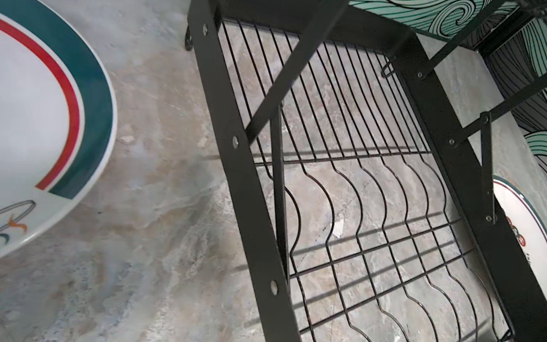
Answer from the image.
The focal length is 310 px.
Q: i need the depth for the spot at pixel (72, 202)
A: 7.8 in.
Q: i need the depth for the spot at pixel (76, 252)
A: 8.2 in.
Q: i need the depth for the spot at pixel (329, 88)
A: 14.2 in.
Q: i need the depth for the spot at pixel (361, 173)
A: 12.6 in.
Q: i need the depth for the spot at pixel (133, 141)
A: 10.0 in.
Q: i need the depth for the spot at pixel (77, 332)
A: 7.5 in.
